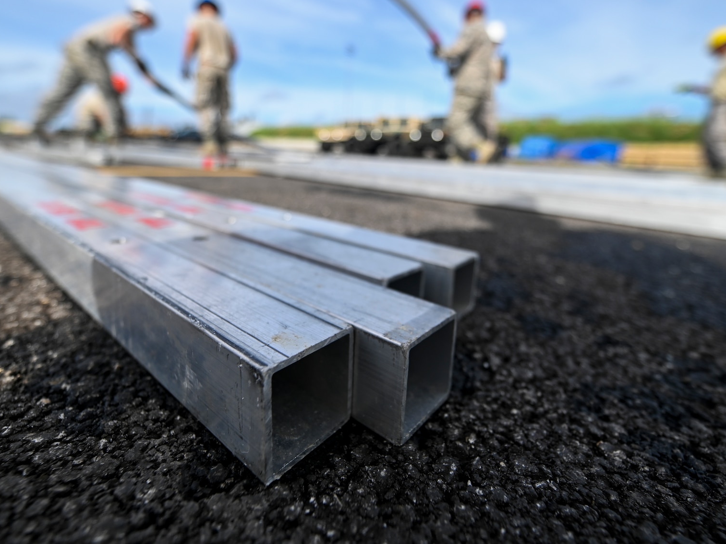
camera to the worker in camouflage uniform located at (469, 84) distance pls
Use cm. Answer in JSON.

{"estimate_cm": 467.4}

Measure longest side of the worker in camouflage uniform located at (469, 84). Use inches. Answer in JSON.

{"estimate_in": 63.8}

